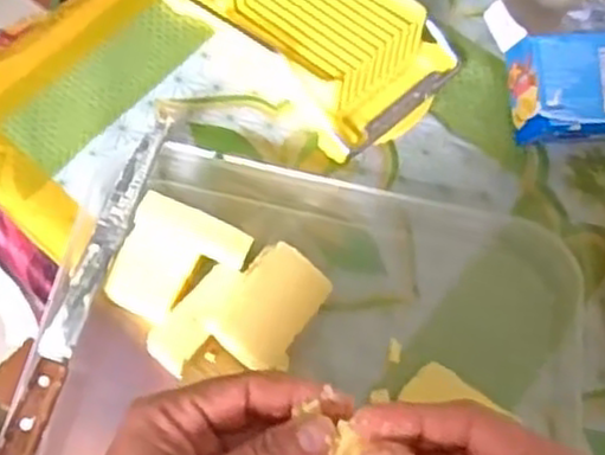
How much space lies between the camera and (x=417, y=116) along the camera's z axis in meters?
0.59

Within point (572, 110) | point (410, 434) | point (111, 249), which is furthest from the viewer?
point (572, 110)

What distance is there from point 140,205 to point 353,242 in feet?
0.45

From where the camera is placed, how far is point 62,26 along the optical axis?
59.2cm

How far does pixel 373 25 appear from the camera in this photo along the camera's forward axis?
578mm

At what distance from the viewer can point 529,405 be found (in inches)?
20.35

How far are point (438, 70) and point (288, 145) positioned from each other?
124mm

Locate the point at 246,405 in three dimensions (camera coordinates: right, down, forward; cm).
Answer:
(-2.3, 7.2, 34.8)

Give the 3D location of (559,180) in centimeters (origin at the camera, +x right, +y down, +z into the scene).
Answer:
(17.5, -3.2, 58.3)

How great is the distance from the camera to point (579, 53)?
55.4 cm

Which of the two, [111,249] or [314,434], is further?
[111,249]

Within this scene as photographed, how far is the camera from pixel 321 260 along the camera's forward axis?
54.5 cm

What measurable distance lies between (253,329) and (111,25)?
0.26 metres

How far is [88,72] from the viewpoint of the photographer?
58.3 cm

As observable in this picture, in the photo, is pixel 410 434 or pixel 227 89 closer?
pixel 410 434

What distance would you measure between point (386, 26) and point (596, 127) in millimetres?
154

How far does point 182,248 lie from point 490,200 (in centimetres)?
21.0

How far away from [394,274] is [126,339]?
17.1 centimetres

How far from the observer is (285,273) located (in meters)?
0.49

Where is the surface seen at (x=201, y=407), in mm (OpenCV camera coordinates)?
(-40, 71, 343)

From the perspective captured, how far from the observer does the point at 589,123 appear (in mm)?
556

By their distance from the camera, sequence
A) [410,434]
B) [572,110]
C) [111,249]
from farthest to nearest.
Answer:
[572,110] → [111,249] → [410,434]

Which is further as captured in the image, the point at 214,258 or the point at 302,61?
the point at 302,61
